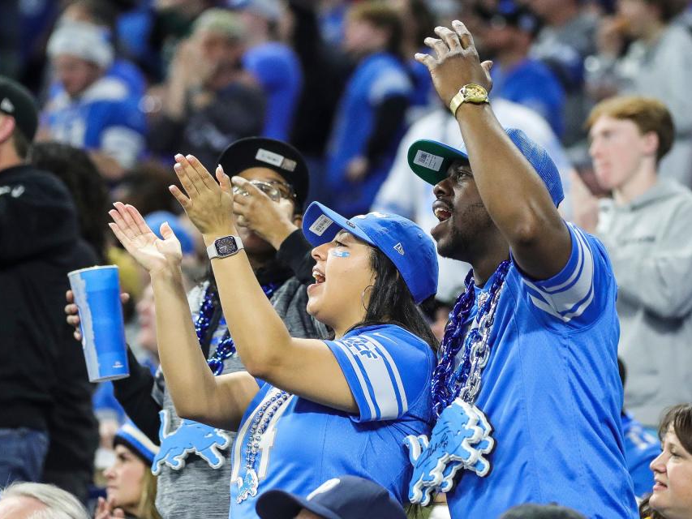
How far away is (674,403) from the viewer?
11579 millimetres

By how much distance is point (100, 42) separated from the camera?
19.2m

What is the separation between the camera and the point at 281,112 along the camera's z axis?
20.6m

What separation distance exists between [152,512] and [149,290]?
2.79 metres

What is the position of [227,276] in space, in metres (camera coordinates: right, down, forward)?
(-0.33, 0.05, 7.17)

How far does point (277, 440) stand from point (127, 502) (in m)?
3.75

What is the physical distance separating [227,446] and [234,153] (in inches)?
51.1

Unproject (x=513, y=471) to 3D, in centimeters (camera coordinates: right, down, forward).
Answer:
(44, 56, 677)

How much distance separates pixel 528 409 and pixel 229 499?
192cm

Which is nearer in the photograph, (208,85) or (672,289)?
(672,289)

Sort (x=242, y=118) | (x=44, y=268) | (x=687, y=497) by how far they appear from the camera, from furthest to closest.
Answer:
(x=242, y=118) > (x=44, y=268) > (x=687, y=497)

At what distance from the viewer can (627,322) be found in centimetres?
1195

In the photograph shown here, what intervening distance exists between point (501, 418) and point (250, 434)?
1.12 meters

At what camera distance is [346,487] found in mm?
6738

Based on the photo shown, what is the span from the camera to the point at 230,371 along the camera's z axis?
8.80 metres

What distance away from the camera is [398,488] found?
7.41 metres

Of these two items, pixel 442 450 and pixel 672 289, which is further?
pixel 672 289

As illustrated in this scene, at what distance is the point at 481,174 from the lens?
6.45 m

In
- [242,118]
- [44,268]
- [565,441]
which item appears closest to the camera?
[565,441]

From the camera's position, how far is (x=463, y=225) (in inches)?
290

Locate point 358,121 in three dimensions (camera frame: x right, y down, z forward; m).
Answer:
(0.10, -1.09, 20.16)

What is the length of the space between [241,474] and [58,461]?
14.9 ft

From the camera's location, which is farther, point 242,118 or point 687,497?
point 242,118
